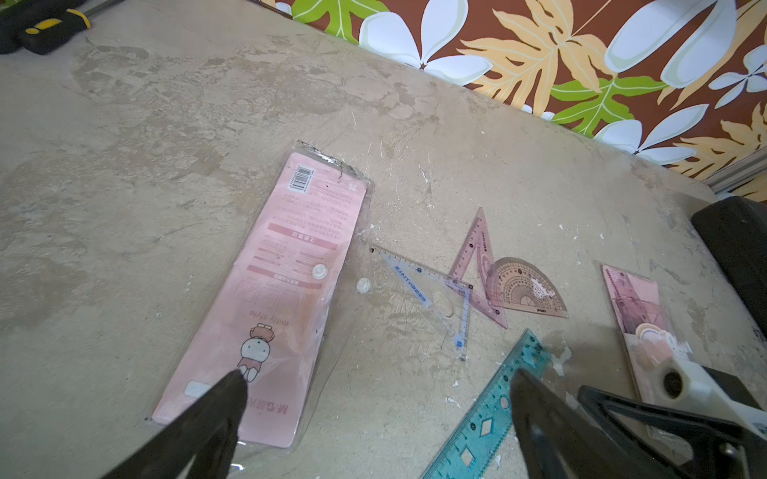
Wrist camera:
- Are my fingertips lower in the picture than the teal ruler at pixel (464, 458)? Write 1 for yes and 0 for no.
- 0.
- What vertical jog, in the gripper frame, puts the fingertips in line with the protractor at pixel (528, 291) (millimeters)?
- The up/down move of the end effector in its own frame that lines it up with the protractor at pixel (528, 291) is 88 millimeters down.
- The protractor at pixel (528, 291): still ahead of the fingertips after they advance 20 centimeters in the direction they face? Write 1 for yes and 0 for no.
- 0
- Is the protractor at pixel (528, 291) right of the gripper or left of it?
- Right, judging by the image.
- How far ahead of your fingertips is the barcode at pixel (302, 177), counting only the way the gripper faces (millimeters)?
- 186 millimeters ahead.
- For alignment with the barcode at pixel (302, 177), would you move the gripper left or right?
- My answer: left.
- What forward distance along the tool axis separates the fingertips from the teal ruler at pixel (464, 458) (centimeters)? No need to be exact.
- About 4 centimeters.
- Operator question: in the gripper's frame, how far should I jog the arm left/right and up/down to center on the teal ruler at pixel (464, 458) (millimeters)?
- It's 60 millimeters right and 131 millimeters down in the gripper's frame.
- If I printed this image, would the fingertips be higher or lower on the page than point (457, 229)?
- The fingertips are lower in the image.
